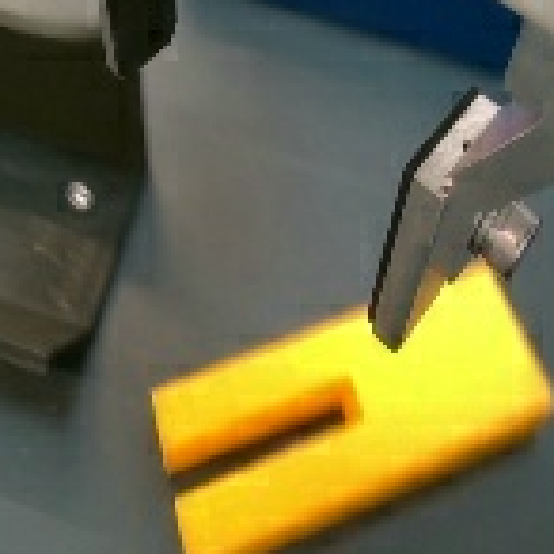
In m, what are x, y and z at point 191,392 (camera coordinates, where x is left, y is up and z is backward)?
(0.033, -0.033, -0.223)

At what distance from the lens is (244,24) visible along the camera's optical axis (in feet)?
1.118

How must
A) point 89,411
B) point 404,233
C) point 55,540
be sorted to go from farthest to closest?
point 89,411, point 55,540, point 404,233

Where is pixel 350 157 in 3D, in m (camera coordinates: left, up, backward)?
(-0.037, 0.046, -0.307)

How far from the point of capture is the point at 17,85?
10.32 inches

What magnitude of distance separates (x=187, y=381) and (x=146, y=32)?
0.331ft

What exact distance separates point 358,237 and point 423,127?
6.9 centimetres

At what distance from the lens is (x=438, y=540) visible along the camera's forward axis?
0.231 m

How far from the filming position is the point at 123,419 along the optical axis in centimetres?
23.7

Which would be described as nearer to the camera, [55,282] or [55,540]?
[55,540]

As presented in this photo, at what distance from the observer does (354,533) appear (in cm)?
22.9

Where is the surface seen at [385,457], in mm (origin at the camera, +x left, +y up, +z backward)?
(-39, -50, -222)

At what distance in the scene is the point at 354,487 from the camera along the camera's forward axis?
0.710 feet

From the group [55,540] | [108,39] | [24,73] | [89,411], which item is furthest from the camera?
[24,73]

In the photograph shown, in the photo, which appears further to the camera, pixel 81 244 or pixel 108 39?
pixel 81 244

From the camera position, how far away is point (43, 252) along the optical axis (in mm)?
256

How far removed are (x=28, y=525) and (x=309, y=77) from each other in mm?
220

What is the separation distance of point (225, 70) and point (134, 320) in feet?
0.413

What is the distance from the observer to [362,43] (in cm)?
34.3

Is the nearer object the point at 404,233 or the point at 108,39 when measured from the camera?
the point at 404,233

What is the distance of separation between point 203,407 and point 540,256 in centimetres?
17.5

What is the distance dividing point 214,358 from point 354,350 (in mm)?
59

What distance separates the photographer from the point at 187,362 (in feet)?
0.821
